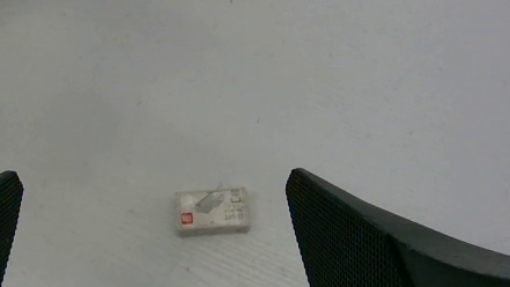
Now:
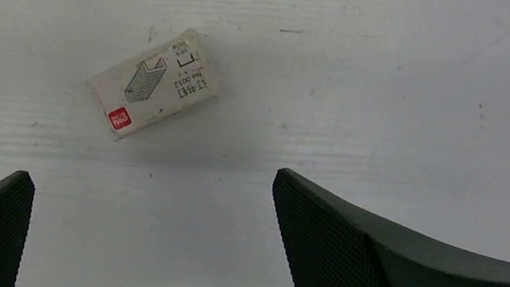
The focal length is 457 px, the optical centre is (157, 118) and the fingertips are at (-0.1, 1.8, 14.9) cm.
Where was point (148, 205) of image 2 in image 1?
out of view
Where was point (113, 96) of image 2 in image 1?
[188, 205]
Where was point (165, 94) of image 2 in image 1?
[218, 214]
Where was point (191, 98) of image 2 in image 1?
[231, 222]
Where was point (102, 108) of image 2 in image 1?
[179, 208]
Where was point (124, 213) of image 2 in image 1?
out of view
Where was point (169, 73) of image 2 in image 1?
[224, 203]
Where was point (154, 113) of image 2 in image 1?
[207, 222]
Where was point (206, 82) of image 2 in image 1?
[243, 216]
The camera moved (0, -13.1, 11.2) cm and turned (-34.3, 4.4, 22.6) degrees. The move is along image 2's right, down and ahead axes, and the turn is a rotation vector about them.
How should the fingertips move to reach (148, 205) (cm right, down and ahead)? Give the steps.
Same point in image 1: out of view, so can't triangulate
Depth by eye ≈ 22.7 cm
Right of the camera = (x - centre x) * depth / focal length = (148 - 157) * 22.7 / 457 = -0.4 cm
Down from the camera = (y - centre y) * depth / focal length = (205 - 118) * 22.7 / 457 = 4.3 cm
From the fingertips = (right, down, depth) - fingertips = (-0.4, 4.3, 22.7) - (-0.1, 1.8, 14.9) = (-0.3, 2.5, 7.8) cm
If I closed now, would that point be between the fingertips? no
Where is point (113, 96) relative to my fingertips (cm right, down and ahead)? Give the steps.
Same point in image 1: (188, 205)
Lens distortion: small
Corrected for the turn = (188, 205) rotated by (34.3, -4.4, -22.6) degrees = (129, -86)
Parallax in y = -86 - 96 = -182 px
Pixels from centre = -86 - 118 = -204 px
Depth = (focal length * move down - pixels from centre * move ahead) / parallax = (457 * (-13.1) - (-204) * 11.2) / (-182) = (-5986.7 - (-2284.8)) / (-182) = -3701.9 / (-182) = 20.3 cm
Right of the camera = (x - centre x) * depth / focal length = (113 - 157) * 20.3 / 457 = -2.0 cm
Down from the camera = (y - centre y) * depth / focal length = (96 - 118) * 20.3 / 457 = -1.0 cm
From the fingertips = (right, down, depth) - fingertips = (-2.0, -1.0, 20.3) - (-0.1, 1.8, 14.9) = (-1.9, -2.8, 5.4) cm
If I closed now, would that point be between the fingertips? no
